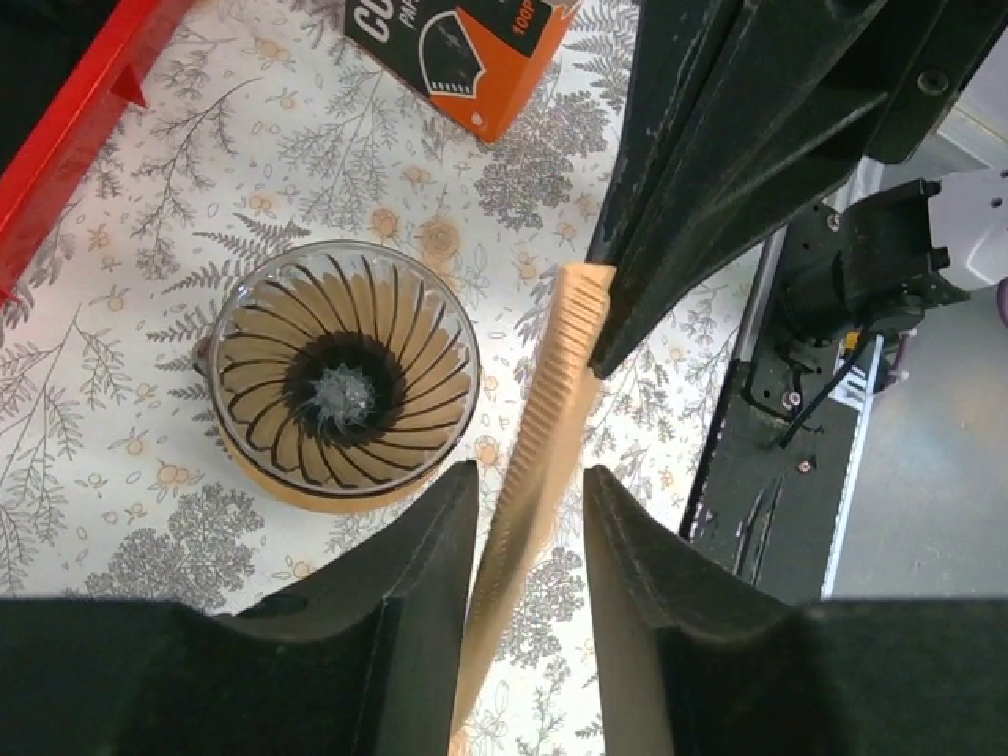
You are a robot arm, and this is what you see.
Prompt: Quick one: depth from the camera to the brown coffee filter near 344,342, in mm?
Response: Roughly 337 millimetres from the viewpoint.

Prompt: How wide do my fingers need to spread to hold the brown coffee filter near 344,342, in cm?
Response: Something like 10.7 centimetres.

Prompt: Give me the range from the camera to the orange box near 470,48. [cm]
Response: Somewhere near 43.5 centimetres.

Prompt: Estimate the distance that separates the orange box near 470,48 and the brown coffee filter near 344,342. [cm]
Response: My estimate is 22.6 centimetres.

